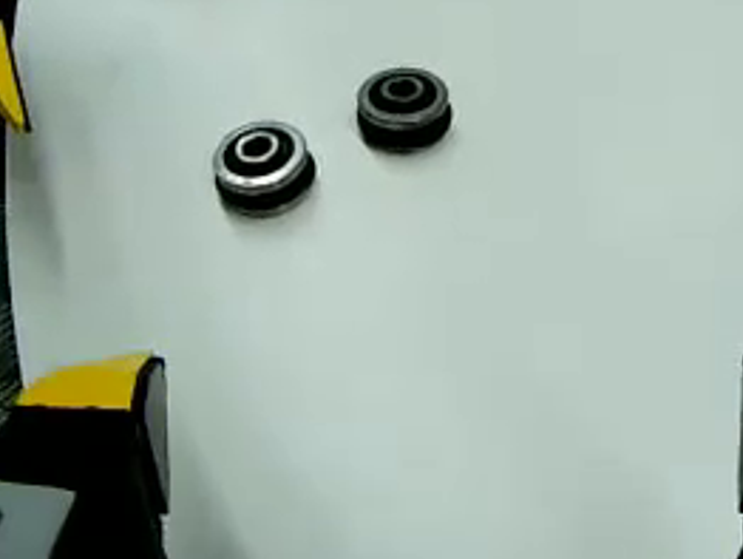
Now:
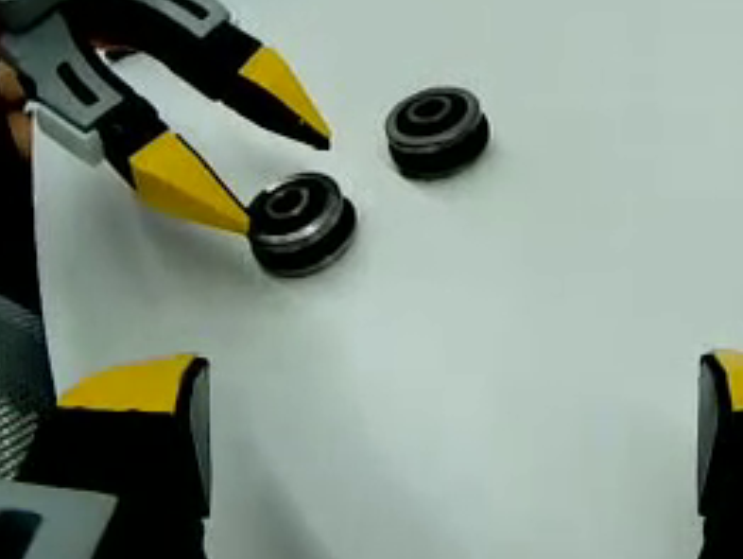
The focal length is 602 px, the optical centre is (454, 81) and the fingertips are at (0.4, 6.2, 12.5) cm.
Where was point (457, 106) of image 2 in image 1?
[428, 92]
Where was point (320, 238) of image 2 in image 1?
[281, 187]
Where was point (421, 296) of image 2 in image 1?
[364, 262]
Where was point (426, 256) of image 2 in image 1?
[381, 226]
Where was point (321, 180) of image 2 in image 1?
[290, 131]
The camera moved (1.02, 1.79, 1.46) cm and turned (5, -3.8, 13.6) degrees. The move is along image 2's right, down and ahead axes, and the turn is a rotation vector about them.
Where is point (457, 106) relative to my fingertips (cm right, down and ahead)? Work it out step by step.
In image 1: (428, 92)
Lens distortion: small
Without the rotation = (428, 92) rotated by (-5, 3.8, -13.6) degrees = (477, 145)
Parallax in y = 145 − 106 = 39 px
Pixels from centre = 145 − 81 = 64 px
Depth = (focal length × move down − pixels from centre × move ahead) / parallax = (602 × 1.79 − 64 × 1.46) / 39 = (1077.58 − 93.44) / 39 = 984.14 / 39 = 25.2 cm
Right of the camera = (x − centre x) × depth / focal length = (457 − 454) × 25.2 / 602 = 0.1 cm
Down from the camera = (y − centre y) × depth / focal length = (106 − 81) × 25.2 / 602 = 1.0 cm
Offset = (right, down, depth) − fingertips = (0.1, 1.0, 25.2) − (0.4, 6.2, 12.5) = (-0.3, -5.2, 12.7) cm
Between the fingers? no
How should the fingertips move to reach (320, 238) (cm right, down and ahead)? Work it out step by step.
In image 1: (281, 187)
Lens distortion: small
Without the rotation = (281, 187) rotated by (-5, 3.8, -13.6) degrees = (356, 273)
Parallax in x = 356 − 320 = 36 px
Pixels from centre = 356 − 454 = -98 px
Depth = (focal length × move right − pixels from centre × move ahead) / parallax = (602 × 1.02 − (-98) × 1.46) / 36 = (614.04 − (-143.08)) / 36 = 757.12 / 36 = 21.0 cm
Right of the camera ≈ -4.9 cm
Down from the camera ≈ 5.7 cm
Offset = (right, down, depth) − fingertips = (-4.9, 5.7, 21.0) − (0.4, 6.2, 12.5) = (-5.3, -0.5, 8.5) cm
Between the fingers? no
